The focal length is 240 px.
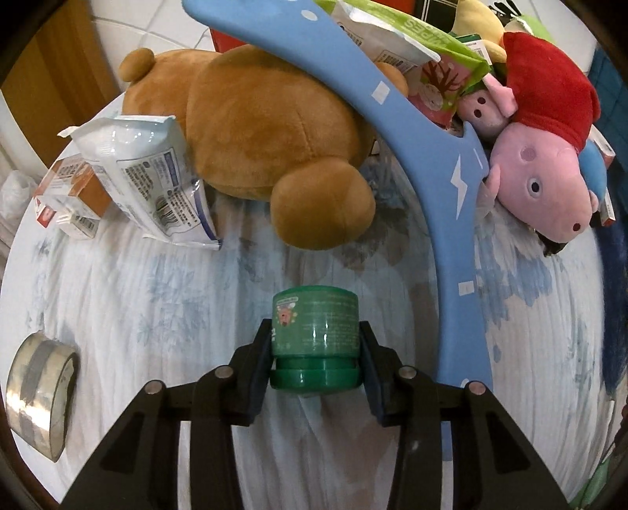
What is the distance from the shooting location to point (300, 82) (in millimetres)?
70

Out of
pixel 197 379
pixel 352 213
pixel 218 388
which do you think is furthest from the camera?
pixel 197 379

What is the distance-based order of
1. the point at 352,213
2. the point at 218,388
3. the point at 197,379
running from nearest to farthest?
the point at 218,388
the point at 352,213
the point at 197,379

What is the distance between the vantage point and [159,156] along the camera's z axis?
3.10 inches

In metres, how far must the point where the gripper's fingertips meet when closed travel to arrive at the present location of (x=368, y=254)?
0.055

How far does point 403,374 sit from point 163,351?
0.126 meters

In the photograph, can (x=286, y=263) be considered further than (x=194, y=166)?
Yes

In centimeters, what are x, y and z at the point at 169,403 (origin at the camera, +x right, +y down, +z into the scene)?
(-4.9, 4.7, 6.2)

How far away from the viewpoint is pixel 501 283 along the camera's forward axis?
5.28 inches

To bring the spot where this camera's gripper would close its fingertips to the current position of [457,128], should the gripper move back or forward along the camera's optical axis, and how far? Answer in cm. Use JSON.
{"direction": "forward", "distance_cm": 3.2}

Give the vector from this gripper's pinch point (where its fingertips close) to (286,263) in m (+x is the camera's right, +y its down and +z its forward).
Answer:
(-0.015, -0.035, 0.009)

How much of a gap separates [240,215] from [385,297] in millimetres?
105

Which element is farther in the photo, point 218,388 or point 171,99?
point 171,99

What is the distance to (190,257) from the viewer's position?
0.141m

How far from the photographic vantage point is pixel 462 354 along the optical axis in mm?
84

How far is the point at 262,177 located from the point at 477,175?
12.1 centimetres

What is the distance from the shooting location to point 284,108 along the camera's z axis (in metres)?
0.072

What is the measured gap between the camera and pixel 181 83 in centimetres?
9.0

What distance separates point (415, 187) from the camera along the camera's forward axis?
0.090m

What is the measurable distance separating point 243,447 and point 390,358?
8.9cm

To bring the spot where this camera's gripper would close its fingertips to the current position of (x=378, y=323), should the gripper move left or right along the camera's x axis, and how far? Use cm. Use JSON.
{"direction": "right", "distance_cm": 3.6}

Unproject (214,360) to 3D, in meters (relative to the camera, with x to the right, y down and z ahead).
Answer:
(-0.053, 0.051, 0.115)

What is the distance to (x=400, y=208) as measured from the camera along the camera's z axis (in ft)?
0.514

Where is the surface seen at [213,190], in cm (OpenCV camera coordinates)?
(-7.4, -5.5, 16.4)

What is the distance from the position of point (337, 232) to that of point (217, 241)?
8.7 cm

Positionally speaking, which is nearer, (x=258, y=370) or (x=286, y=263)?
(x=258, y=370)

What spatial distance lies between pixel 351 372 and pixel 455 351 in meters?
0.045
